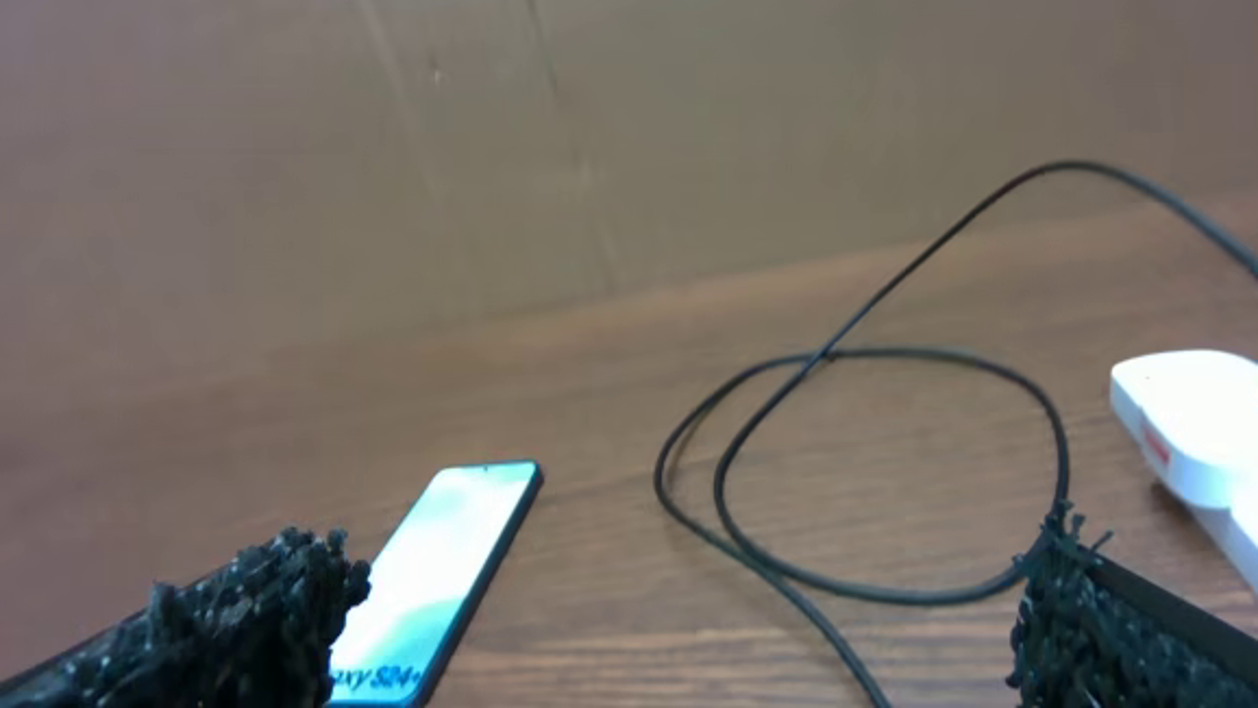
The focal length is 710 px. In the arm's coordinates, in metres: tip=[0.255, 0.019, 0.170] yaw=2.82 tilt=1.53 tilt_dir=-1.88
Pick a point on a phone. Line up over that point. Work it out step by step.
Phone: pixel (451, 536)
Spot straight below the gripper: below the image
Offset right in the image ≈ -0.179 m
Offset up in the image ≈ 0.220 m
Image right, in the arm's axes = (cos(yaw), sin(yaw)) = (cos(2.82), sin(2.82)) = (-0.949, 0.316)
Image up, in the arm's axes = (-sin(yaw), cos(yaw)) = (-0.316, -0.949)
Move = offset right * image right + offset up * image up = -0.179 * (-0.949, 0.316) + 0.220 * (-0.316, -0.949) = (0.100, -0.265) m
Goal = tip + move = (0.255, 0.019) + (0.100, -0.265) = (0.355, -0.246) m
Length of the move = sqrt(0.100^2 + (-0.265)^2) = 0.283 m
Lined up before moving (within 0.02 m)? 0.283 >= 0.02, so no
